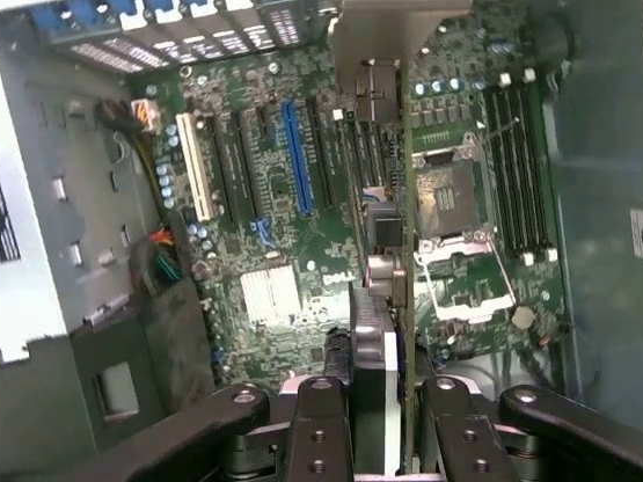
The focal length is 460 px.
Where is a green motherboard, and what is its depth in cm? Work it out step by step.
Pixel: (279, 146)
Edges: (191, 246), (545, 153)
Span in the image = sqrt((545 - 191)^2 + (246 - 153)^2) = 366 px
Real span: about 30.6 cm
Depth = focal length * real span / span in the image = 460 * 30.6 / 366 = 38.5 cm
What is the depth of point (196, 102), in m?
0.368
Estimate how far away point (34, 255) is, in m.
0.233
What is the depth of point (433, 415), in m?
0.092
